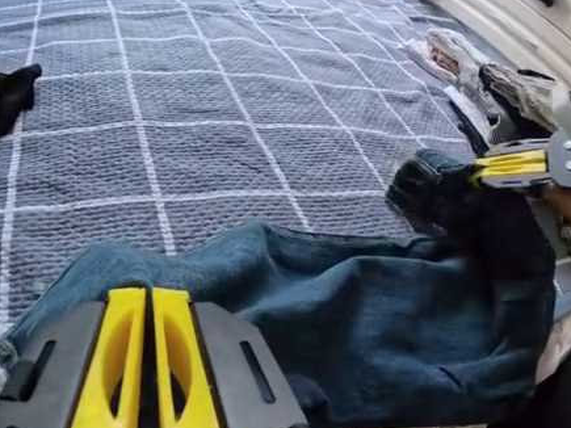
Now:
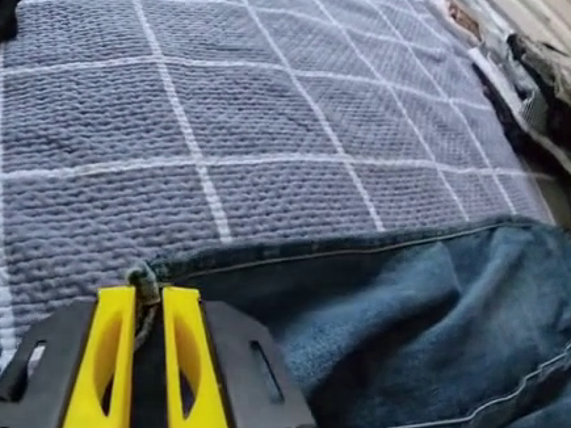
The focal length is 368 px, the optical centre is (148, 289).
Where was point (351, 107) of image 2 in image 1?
[305, 150]
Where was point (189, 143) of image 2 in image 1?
[152, 186]
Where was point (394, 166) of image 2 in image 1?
[340, 196]
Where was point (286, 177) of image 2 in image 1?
[230, 209]
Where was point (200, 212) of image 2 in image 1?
[153, 234]
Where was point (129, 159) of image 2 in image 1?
[105, 198]
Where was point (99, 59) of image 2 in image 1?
[92, 125]
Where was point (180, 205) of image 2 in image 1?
[138, 229]
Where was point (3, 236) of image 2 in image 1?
[9, 249]
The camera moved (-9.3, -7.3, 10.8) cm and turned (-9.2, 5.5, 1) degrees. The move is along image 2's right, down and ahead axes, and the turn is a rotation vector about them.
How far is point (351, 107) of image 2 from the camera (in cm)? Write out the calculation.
Same point in image 1: (305, 150)
Lens distortion: too large to triangulate
Depth ≈ 48.7 cm
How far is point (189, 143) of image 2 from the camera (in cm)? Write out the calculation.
Same point in image 1: (152, 186)
Lens distortion: too large to triangulate
Depth ≈ 39.8 cm
